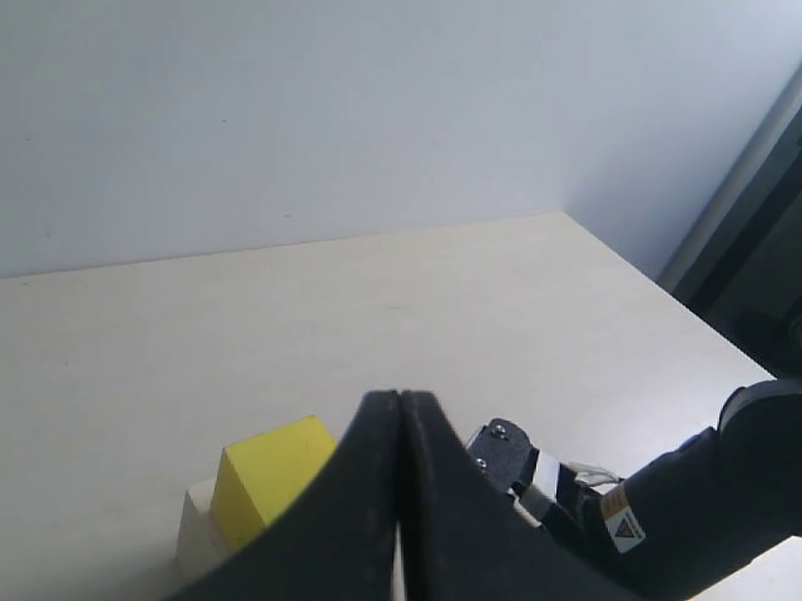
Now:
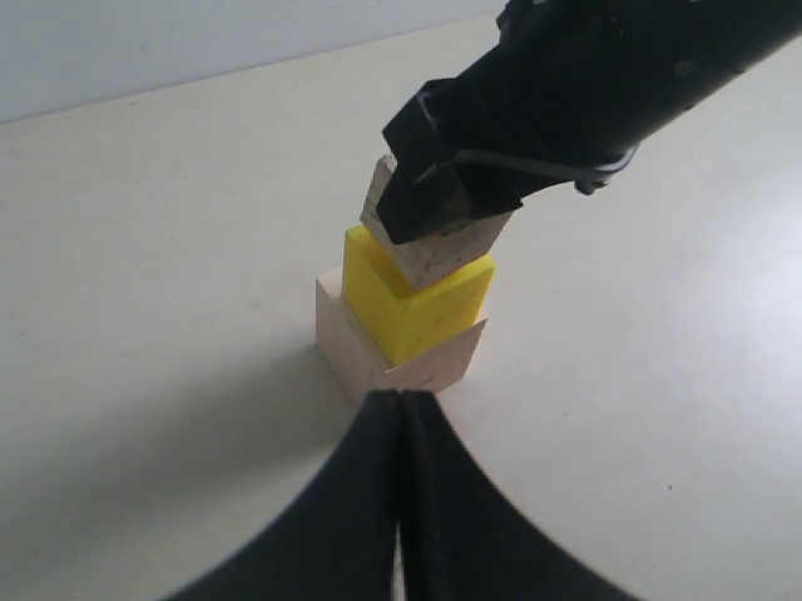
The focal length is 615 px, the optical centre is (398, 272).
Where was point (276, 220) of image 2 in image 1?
[154, 417]
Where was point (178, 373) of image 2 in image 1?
[13, 588]
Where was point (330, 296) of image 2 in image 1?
[198, 509]
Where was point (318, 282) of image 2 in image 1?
[188, 494]
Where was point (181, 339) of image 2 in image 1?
[23, 548]
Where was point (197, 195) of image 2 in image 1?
[73, 385]
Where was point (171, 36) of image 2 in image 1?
[80, 228]
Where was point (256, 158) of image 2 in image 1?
[144, 350]
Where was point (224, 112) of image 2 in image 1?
[120, 301]
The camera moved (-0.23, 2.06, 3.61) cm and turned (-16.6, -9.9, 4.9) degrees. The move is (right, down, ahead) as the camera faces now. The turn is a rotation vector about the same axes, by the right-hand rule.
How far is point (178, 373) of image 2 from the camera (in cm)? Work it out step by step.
In image 1: (13, 588)
Lens distortion: small
With the camera's turn undone = (13, 588) rotated by (16.6, 9.9, -4.9) degrees = (192, 393)
Shift in y = 393 - 373 = 20 px
Pixels from centre = 393 - 272 = 121 px
Depth = (focal length × move down - pixels from centre × move ahead) / shift = (615 × 2.06 - 121 × 3.61) / 20 = (1266.9 - 436.81) / 20 = 830.09 / 20 = 41.5 cm
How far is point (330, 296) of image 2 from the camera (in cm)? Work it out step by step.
In image 1: (198, 509)
Lens distortion: small
With the camera's turn undone = (198, 509) rotated by (16.6, 9.9, -4.9) degrees = (331, 325)
Shift in y = 325 - 296 = 29 px
Pixels from centre = 325 - 272 = 53 px
Depth = (focal length × move down - pixels from centre × move ahead) / shift = (615 × 2.06 - 53 × 3.61) / 29 = (1266.9 - 191.33) / 29 = 1075.57 / 29 = 37.1 cm
